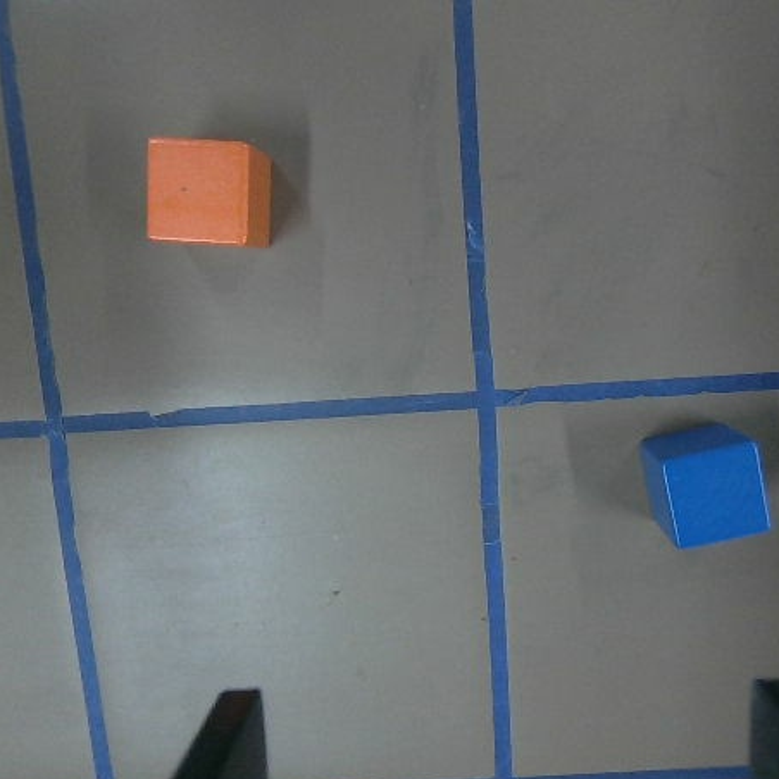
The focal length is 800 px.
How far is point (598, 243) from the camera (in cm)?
43.3
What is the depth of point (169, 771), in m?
0.489
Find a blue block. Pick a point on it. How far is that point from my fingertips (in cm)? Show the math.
Where the fingertips would meet: pixel (501, 702), depth ≈ 16.0 cm
Blue block: pixel (705, 481), depth ≈ 40.3 cm
Ahead = object depth - fingertip depth = 40.3 - 16.0 = 24.3 cm
Right of the fingertips ≈ 12.0 cm
Down from the fingertips ≈ -2.3 cm
Distance = √(ahead² + right² + down²) = √(24.3² + 12.0² + (-2.3)²) = 27.2 cm
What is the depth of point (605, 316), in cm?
43.9
